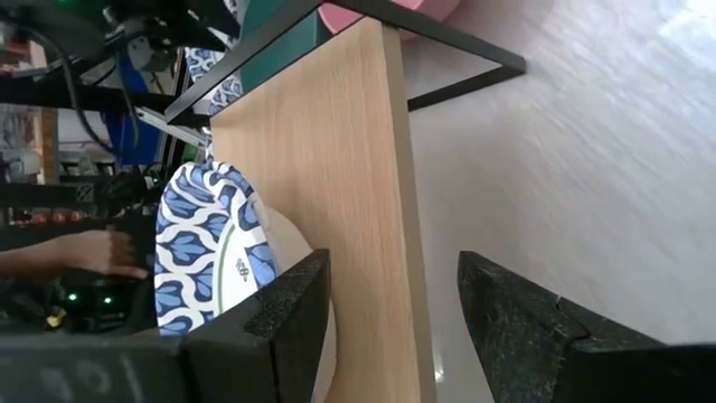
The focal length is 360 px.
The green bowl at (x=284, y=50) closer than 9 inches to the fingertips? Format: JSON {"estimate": false}
